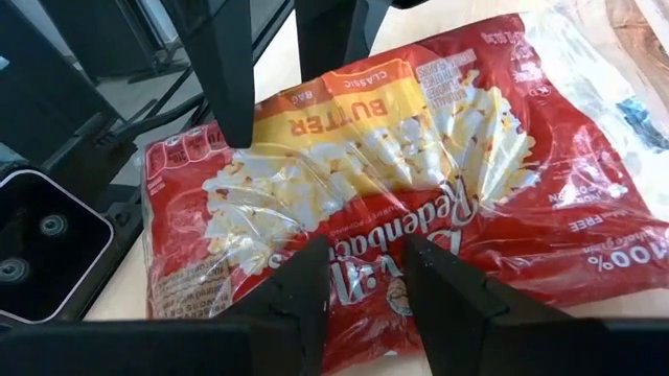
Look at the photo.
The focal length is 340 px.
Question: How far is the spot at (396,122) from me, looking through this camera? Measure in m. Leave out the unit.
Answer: 0.113

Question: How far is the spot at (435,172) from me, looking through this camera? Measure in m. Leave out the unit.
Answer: 0.107

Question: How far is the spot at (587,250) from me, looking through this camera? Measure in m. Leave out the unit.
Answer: 0.096

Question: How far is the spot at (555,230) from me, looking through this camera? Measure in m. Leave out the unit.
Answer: 0.099

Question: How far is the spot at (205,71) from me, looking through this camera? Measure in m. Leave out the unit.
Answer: 0.077

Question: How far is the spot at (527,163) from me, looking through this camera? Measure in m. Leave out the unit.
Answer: 0.107

